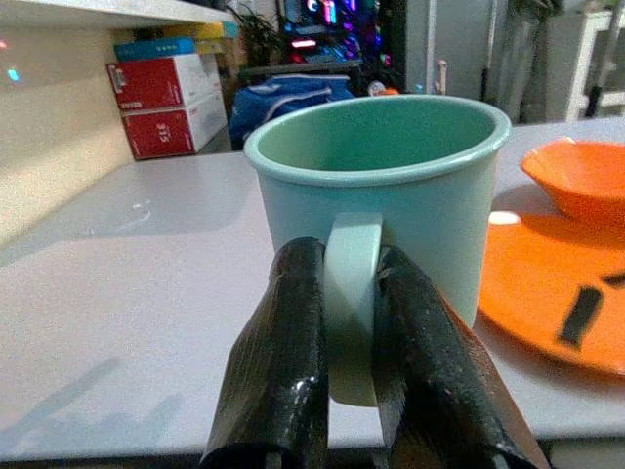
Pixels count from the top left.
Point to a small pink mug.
I can't spot any small pink mug.
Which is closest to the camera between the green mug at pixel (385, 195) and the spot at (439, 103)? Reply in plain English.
The green mug at pixel (385, 195), by the look of it.
